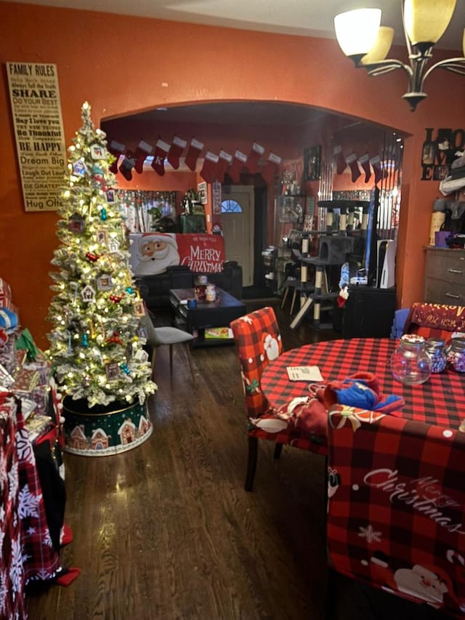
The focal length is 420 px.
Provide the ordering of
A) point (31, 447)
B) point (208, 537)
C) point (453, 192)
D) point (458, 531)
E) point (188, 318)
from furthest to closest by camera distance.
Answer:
1. point (188, 318)
2. point (453, 192)
3. point (208, 537)
4. point (31, 447)
5. point (458, 531)

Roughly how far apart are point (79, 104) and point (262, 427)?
2.43m

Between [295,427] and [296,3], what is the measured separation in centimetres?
262

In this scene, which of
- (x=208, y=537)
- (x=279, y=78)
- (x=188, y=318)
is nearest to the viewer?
(x=208, y=537)

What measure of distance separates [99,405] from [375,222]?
148 inches

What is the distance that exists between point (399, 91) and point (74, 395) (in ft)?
11.4

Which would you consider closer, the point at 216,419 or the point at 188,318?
the point at 216,419

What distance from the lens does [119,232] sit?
2627 mm

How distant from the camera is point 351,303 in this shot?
4.42 m

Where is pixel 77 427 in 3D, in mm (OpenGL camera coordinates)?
(-959, -723, -2592)

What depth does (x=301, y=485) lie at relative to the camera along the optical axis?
7.61 feet

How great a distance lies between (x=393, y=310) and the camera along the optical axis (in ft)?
13.7

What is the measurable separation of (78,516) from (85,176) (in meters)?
1.86

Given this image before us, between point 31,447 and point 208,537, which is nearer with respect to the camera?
point 31,447

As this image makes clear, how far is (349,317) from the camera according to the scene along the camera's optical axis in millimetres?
4461

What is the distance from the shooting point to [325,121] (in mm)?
6090

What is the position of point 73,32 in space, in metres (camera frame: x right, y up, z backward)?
(-1.05, 1.83, -2.76)

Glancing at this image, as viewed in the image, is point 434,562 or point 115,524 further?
point 115,524

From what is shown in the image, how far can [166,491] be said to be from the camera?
2.28 m

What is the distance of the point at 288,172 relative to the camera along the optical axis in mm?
7395

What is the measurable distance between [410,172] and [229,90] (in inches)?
71.4

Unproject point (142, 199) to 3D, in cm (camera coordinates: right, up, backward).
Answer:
(-193, 237, -901)

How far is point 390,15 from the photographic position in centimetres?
288
